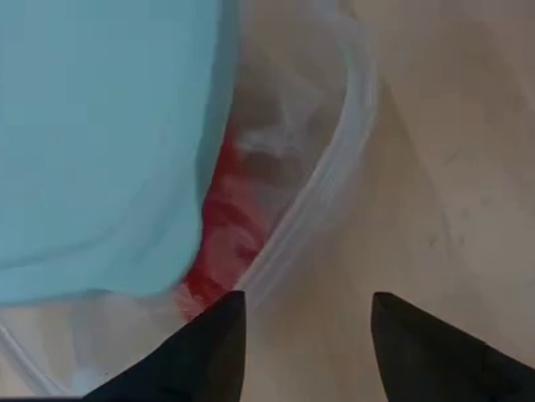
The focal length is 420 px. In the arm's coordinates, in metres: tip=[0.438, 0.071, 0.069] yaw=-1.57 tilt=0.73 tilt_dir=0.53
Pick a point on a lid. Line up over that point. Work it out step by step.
Lid: pixel (66, 143)
Spot straight below the gripper: (369, 325)
Gap right in the image ≈ -0.068 m
Gap up in the image ≈ 0.051 m
Image right, in the arm's axes = (cos(yaw), sin(yaw)) = (cos(-1.57), sin(-1.57)) = (0.001, -1.000)
Image up, in the arm's axes = (-sin(yaw), cos(yaw)) = (1.000, 0.001)
Move = gap right × image right + gap up × image up = -0.068 × (0.001, -1.000) + 0.051 × (1.000, 0.001) = (0.051, 0.068) m
New position = tip + move = (0.438, 0.071) + (0.051, 0.068) = (0.489, 0.139) m
Length of the move = √(0.051² + 0.068²) = 0.085 m
Lined up before the move (within 0.02 m)? 0.085 ≥ 0.02, so no
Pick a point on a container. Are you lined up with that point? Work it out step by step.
Container: pixel (321, 195)
Spot straight below the gripper: (369, 325)
Gap right in the image ≈ -0.016 m
Gap up in the image ≈ 0.054 m
Image right, in the arm's axes = (cos(yaw), sin(yaw)) = (cos(-1.57), sin(-1.57)) = (0.001, -1.000)
Image up, in the arm's axes = (-sin(yaw), cos(yaw)) = (1.000, 0.001)
Move = gap right × image right + gap up × image up = -0.016 × (0.001, -1.000) + 0.054 × (1.000, 0.001) = (0.054, 0.016) m
New position = tip + move = (0.438, 0.071) + (0.054, 0.016) = (0.492, 0.087) m
Length of the move = √(0.054² + 0.016²) = 0.056 m
Lined up (within 0.02 m)? 0.056 ≥ 0.02, so no
